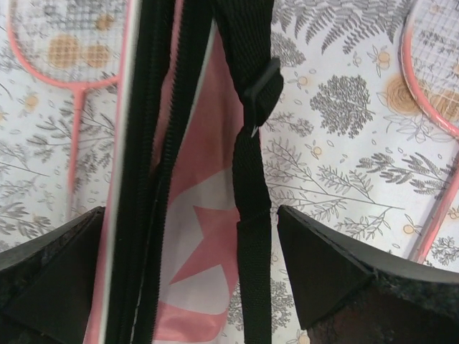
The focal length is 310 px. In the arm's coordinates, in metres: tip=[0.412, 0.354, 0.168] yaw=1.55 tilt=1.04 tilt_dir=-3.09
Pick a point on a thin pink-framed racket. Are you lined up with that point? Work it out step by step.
Thin pink-framed racket: at (447, 44)
Going straight down, the gripper lands at: (215, 219)
Offset right in the image ≈ 0.226 m
Offset up in the image ≈ 0.165 m
Image right, in the arm's axes = (cos(yaw), sin(yaw)) = (cos(1.55), sin(1.55)) = (0.021, 1.000)
Image up, in the arm's axes = (-sin(yaw), cos(yaw)) = (-1.000, 0.021)
Move = offset right × image right + offset up × image up = 0.226 × (0.021, 1.000) + 0.165 × (-1.000, 0.021) = (-0.160, 0.229) m
New position = tip + move = (0.412, 0.354) + (-0.160, 0.229) = (0.252, 0.583) m
Length of the move = √((-0.160)² + 0.229²) = 0.279 m
Lined up (within 0.02 m)? 0.279 ≥ 0.02, so no
